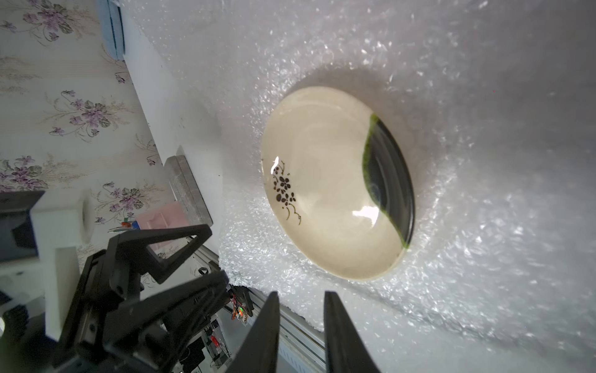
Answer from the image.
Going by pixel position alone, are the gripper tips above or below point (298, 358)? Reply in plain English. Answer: The gripper tips appear above point (298, 358) in the picture.
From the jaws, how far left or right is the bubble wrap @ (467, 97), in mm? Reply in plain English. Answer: With respect to the gripper tips, the lateral displacement of the bubble wrap @ (467, 97) is 84 millimeters to the right.
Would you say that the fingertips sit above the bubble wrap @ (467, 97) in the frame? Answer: No.
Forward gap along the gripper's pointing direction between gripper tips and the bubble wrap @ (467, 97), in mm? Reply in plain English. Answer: Depth-wise, along the approach, the bubble wrap @ (467, 97) lies in front of the fingers by 51 millimeters.
